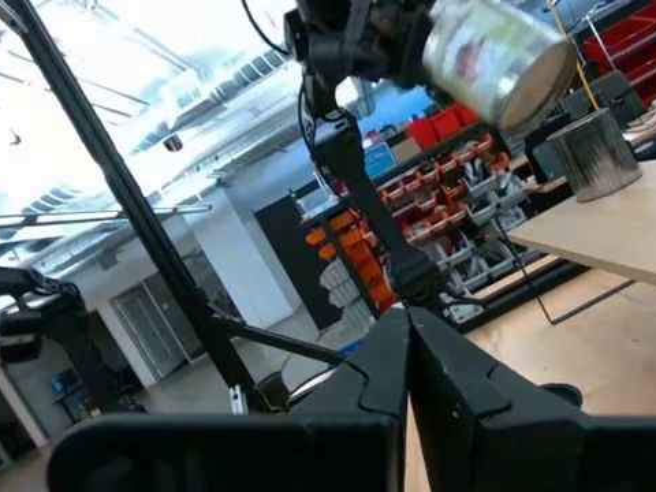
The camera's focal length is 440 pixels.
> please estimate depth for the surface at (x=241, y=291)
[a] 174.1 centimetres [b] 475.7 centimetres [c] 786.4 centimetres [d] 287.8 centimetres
b
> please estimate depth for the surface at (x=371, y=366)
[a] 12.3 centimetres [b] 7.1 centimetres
b
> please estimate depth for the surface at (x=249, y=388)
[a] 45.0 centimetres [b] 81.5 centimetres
b
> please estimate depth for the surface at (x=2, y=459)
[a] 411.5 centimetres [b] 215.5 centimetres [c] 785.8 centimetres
a
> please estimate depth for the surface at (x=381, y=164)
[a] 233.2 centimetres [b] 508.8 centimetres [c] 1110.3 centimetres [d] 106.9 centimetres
a
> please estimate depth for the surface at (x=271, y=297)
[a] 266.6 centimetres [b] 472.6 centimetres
b
